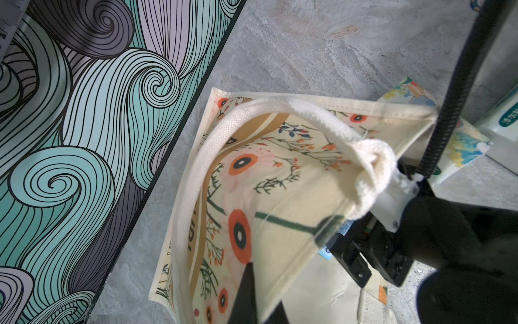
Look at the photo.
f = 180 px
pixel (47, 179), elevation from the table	7.7 inches.
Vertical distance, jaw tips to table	11.3 inches.
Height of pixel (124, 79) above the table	6.0 inches.
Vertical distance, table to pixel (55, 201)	6.6 inches.
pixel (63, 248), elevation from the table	4.6 inches.
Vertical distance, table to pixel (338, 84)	0.0 inches.
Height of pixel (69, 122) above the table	7.9 inches.
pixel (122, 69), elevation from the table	6.4 inches.
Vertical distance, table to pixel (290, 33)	0.0 inches.
